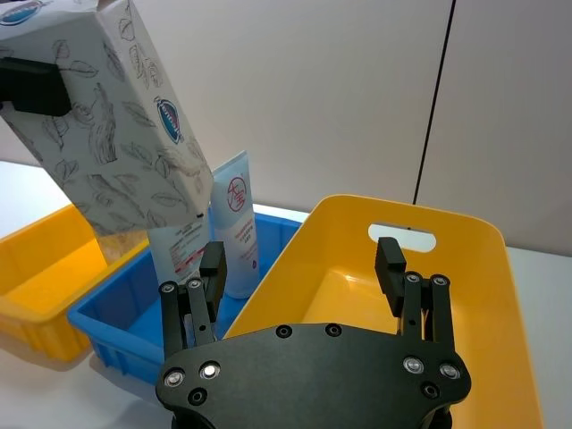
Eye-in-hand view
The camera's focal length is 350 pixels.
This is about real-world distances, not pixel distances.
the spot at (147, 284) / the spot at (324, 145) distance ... 32cm
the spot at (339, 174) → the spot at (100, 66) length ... 46cm
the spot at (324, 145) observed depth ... 55cm
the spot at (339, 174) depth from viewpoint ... 57cm
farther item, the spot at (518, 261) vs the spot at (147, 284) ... The spot at (518, 261)
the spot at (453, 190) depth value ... 50cm
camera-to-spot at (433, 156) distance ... 48cm
